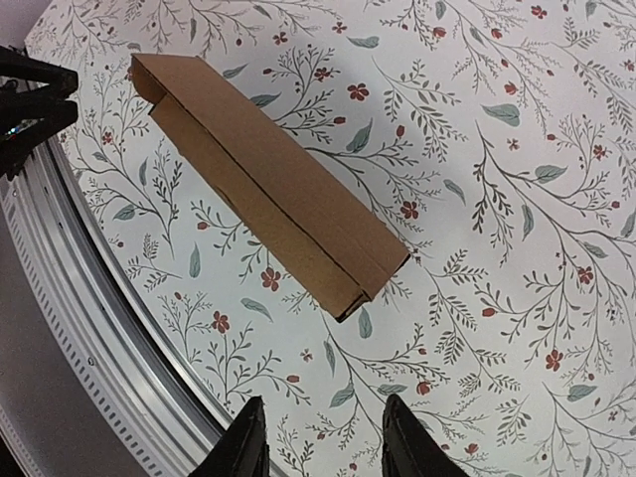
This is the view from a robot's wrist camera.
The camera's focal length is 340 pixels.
Which is farther out, point (524, 299) or point (67, 265)?
1: point (67, 265)
2: point (524, 299)
-> 1
What's the distance to point (415, 39) from the camera position?
1: 0.53 m
2: 0.25 m
-> 2
Depth of point (204, 365) from the viewer?
1: 0.06 m
2: 0.13 m
3: 0.29 m
-> 3
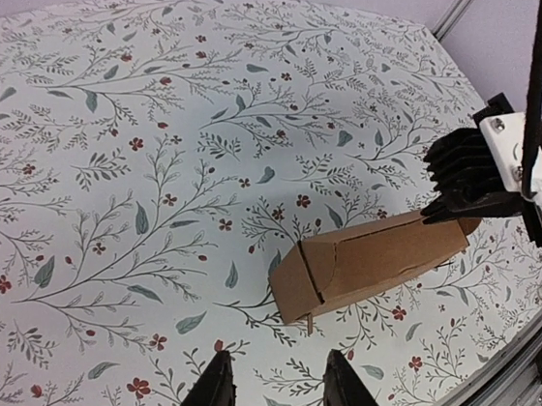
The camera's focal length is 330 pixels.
Which is farther out, point (86, 206) or point (520, 122)?
1: point (520, 122)
2: point (86, 206)
-> 2
What's the distance to point (33, 58) from the camera position?
1: 0.35 m
2: 0.75 m
-> 1
Depth of point (326, 115) from the viewer?
1: 0.44 m
2: 0.24 m
-> 1
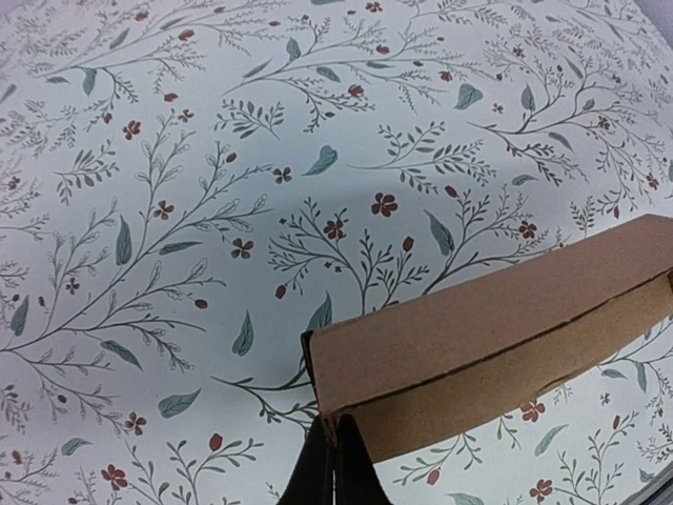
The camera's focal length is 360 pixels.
Which is farther out, point (178, 471) or point (489, 209)?
1: point (489, 209)
2: point (178, 471)
-> 1
What's the distance to point (443, 204) from the camera position?
1: 0.03 m
2: 0.06 m
3: 0.11 m
4: 0.23 m
-> 4
Depth of point (313, 184) from the viewer?
1: 0.48 m
2: 0.23 m
3: 2.09 m
4: 1.00 m
-> 2
